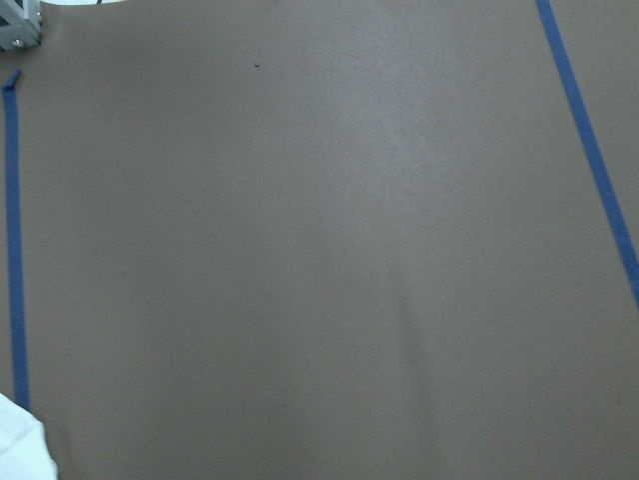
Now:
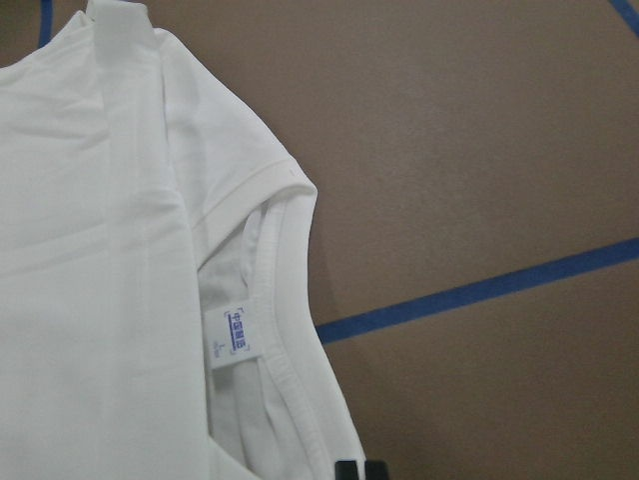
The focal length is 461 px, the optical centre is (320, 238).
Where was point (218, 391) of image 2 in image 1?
out of view
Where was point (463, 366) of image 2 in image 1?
out of view
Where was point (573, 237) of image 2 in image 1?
out of view
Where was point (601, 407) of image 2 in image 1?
out of view
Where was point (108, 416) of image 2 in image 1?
out of view
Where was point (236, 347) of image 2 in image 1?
out of view
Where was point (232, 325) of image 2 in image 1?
out of view
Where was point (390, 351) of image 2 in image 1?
out of view
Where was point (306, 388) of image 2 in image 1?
out of view
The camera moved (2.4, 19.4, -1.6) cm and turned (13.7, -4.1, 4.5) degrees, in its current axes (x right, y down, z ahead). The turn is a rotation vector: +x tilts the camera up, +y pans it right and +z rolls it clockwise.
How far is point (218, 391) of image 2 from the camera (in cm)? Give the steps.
In image 1: out of view, so can't triangulate
Depth by eye ≈ 21.8 cm
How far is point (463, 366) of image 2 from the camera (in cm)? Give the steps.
In image 1: out of view, so can't triangulate
Depth by eye ≈ 21.0 cm
